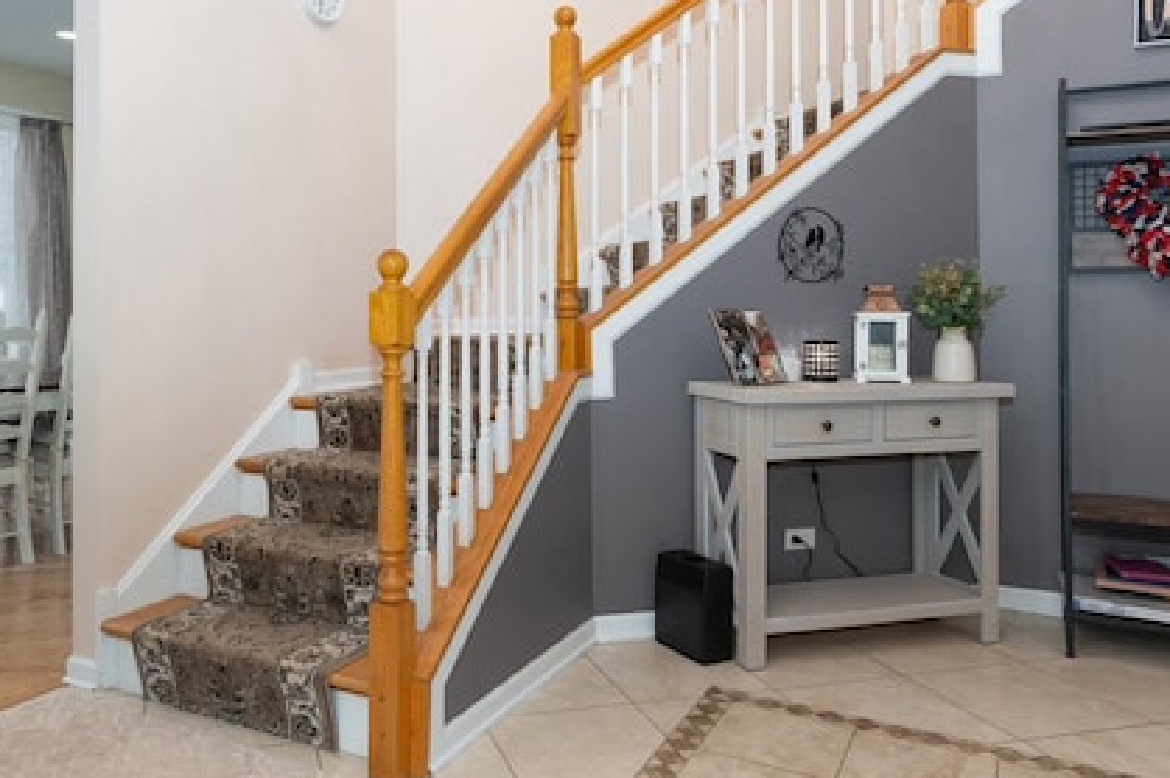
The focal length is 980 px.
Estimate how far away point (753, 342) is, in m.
3.104
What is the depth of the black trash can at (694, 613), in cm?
300.8
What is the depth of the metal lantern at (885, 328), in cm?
315.2
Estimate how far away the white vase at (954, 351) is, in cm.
321.9
